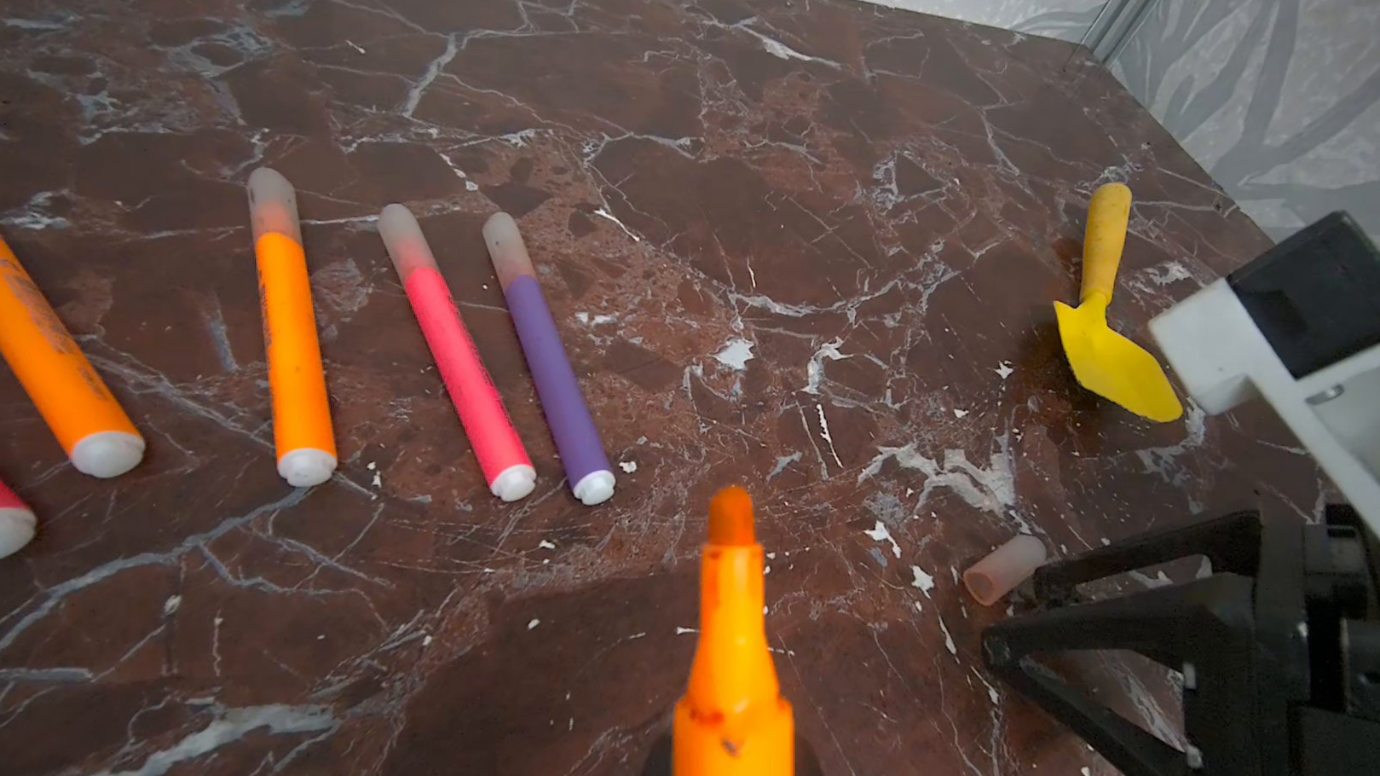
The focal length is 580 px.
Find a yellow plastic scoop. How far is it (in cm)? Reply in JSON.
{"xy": [1117, 371], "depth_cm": 33.6}
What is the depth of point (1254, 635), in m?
0.136
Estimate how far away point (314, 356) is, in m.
0.202
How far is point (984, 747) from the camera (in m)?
0.208
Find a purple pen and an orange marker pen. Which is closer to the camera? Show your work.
Purple pen: at (588, 471), depth ≈ 20.5 cm
Orange marker pen: at (736, 719), depth ≈ 6.7 cm
Compare the depths: 6.7 < 20.5
Closer to the camera: orange marker pen
